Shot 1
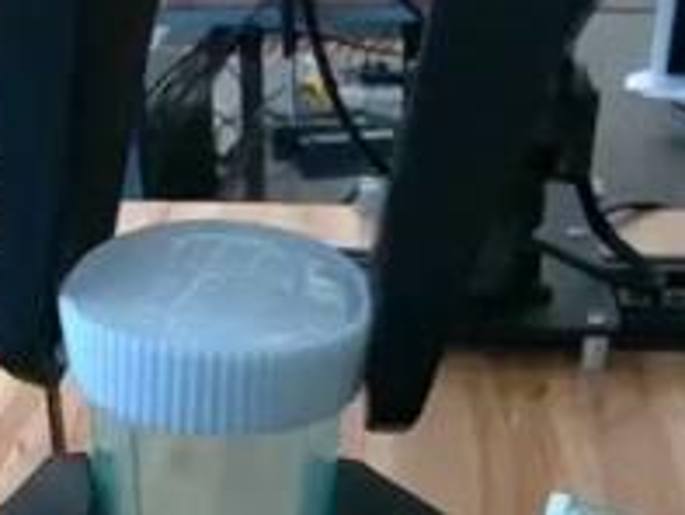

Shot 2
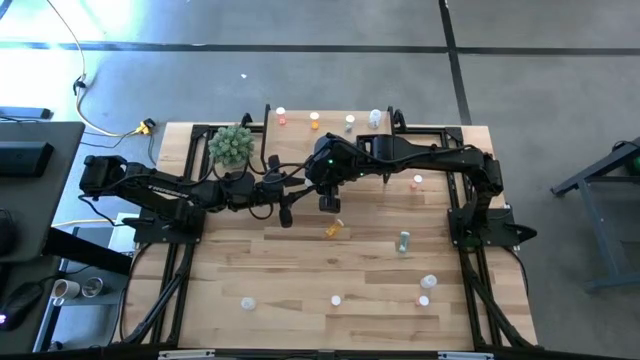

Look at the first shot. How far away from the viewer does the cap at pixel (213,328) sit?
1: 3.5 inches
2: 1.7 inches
1: 3.5 inches

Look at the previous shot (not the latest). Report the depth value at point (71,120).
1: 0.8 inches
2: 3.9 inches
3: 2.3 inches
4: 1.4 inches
2: 3.9 inches

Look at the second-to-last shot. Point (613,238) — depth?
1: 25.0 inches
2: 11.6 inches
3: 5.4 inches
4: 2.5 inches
1: 25.0 inches

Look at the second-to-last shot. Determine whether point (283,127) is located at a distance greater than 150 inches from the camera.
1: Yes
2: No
2: No

